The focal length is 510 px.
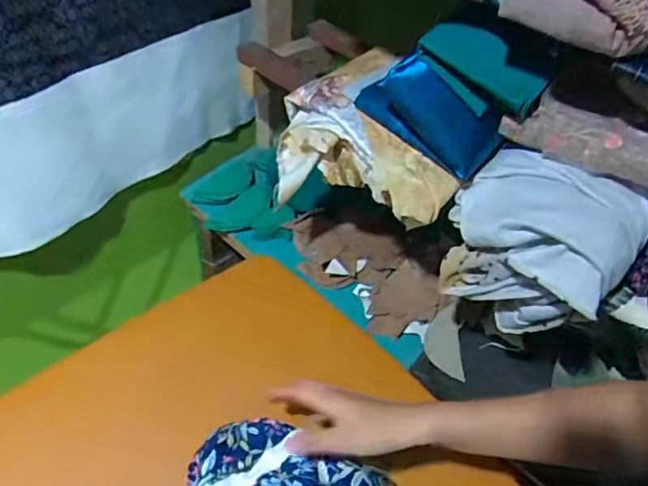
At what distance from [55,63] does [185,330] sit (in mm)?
398

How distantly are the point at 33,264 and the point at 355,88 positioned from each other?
63.6 centimetres

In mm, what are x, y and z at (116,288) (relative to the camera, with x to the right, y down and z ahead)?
(-422, 92, 1058)

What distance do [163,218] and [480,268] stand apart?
68.7 cm

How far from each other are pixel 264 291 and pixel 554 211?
1.283 feet

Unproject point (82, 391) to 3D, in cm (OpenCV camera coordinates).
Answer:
(-32.1, 19.7, 69.4)

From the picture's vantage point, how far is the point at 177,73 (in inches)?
34.59

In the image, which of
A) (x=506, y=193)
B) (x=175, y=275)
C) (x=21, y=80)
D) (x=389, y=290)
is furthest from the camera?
(x=175, y=275)

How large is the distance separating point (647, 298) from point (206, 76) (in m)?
0.767

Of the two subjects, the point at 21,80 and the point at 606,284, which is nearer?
the point at 606,284

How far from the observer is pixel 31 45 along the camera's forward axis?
652 mm

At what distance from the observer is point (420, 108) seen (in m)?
0.552

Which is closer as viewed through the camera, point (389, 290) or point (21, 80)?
point (21, 80)

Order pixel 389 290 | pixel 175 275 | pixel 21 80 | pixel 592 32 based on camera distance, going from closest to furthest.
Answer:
pixel 592 32 → pixel 21 80 → pixel 389 290 → pixel 175 275

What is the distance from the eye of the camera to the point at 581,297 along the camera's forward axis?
1.555 feet

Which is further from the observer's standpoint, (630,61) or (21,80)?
(21,80)

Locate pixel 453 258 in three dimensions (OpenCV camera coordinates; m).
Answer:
(0.153, 0.018, 0.595)

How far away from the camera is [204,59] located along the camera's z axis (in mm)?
891

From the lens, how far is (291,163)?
0.656 m

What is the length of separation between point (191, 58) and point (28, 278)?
46.6cm

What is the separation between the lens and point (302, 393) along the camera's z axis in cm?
47.6

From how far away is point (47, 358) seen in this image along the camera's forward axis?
3.283 ft

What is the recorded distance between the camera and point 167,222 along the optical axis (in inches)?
41.19
